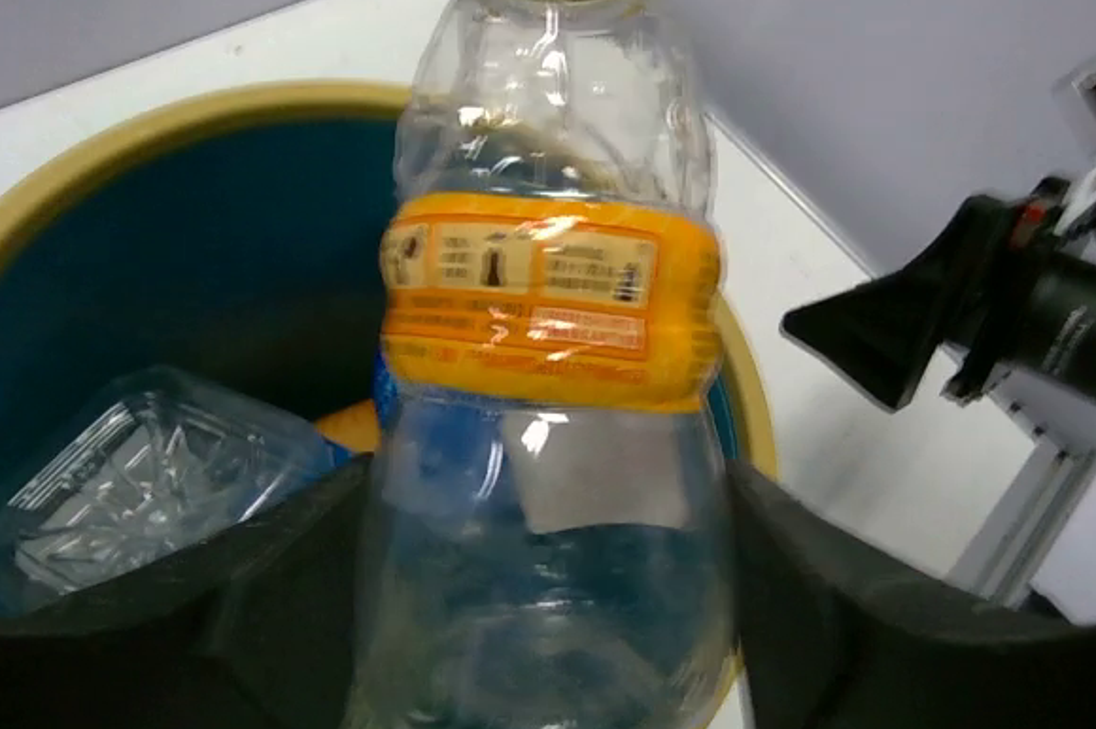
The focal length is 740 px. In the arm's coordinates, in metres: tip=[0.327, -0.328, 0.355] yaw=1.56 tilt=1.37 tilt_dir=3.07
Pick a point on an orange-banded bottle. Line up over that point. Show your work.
Orange-banded bottle: pixel (545, 605)
Going straight down, the gripper lands at: (552, 473)
Gap right in the image ≈ -0.008 m
Gap up in the image ≈ -0.031 m
Image right, in the arm's axes = (cos(yaw), sin(yaw)) = (cos(1.56), sin(1.56)) = (0.011, 1.000)
Image up, in the arm's axes = (-sin(yaw), cos(yaw)) = (-1.000, 0.011)
Move = gap right · image right + gap up · image up = -0.008 · (0.011, 1.000) + (-0.031) · (-1.000, 0.011) = (0.031, -0.008) m
Target = tip + move = (0.327, -0.328) + (0.031, -0.008) = (0.358, -0.336) m
Distance to move = √(0.031² + (-0.008)²) = 0.032 m
Lined up before the move (within 0.02 m)? 0.032 ≥ 0.02, so no
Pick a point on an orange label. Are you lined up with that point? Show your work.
Orange label: pixel (562, 303)
Going straight down, the gripper lands at: (552, 473)
Gap right in the image ≈ -0.013 m
Gap up in the image ≈ 0.005 m
Image right, in the arm's axes = (cos(yaw), sin(yaw)) = (cos(1.56), sin(1.56)) = (0.011, 1.000)
Image up, in the arm's axes = (-sin(yaw), cos(yaw)) = (-1.000, 0.011)
Move = gap right · image right + gap up · image up = -0.013 · (0.011, 1.000) + 0.005 · (-1.000, 0.011) = (-0.005, -0.013) m
Target = tip + move = (0.327, -0.328) + (-0.005, -0.013) = (0.322, -0.341) m
Distance to move = √((-0.005)² + (-0.013)²) = 0.014 m
Lined up (within 0.02 m)? 0.014 < 0.02, so yes
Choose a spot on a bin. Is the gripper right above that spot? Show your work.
Bin: pixel (201, 240)
Going straight down, the gripper lands at: (552, 473)
Gap right in the image ≈ -0.106 m
Gap up in the image ≈ 0.115 m
Image right, in the arm's axes = (cos(yaw), sin(yaw)) = (cos(1.56), sin(1.56)) = (0.011, 1.000)
Image up, in the arm's axes = (-sin(yaw), cos(yaw)) = (-1.000, 0.011)
Move = gap right · image right + gap up · image up = -0.106 · (0.011, 1.000) + 0.115 · (-1.000, 0.011) = (-0.116, -0.105) m
Target = tip + move = (0.327, -0.328) + (-0.116, -0.105) = (0.211, -0.433) m
Distance to move = √((-0.116)² + (-0.105)²) = 0.156 m
Lined up (within 0.02 m)? 0.156 ≥ 0.02, so no
